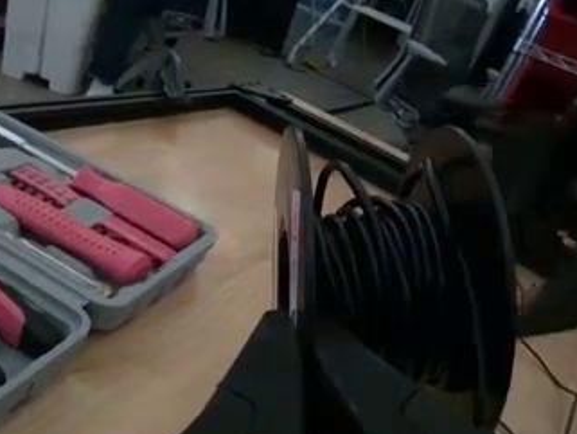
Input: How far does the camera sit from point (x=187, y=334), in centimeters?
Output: Approx. 31.4 cm.
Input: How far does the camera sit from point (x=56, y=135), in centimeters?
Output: Approx. 47.0 cm.
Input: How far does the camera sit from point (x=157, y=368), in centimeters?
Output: Approx. 28.3 cm.
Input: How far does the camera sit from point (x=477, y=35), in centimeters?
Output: Approx. 336.0 cm.
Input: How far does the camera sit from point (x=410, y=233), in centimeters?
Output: Approx. 13.2 cm.
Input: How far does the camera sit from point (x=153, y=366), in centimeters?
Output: Approx. 28.4 cm.
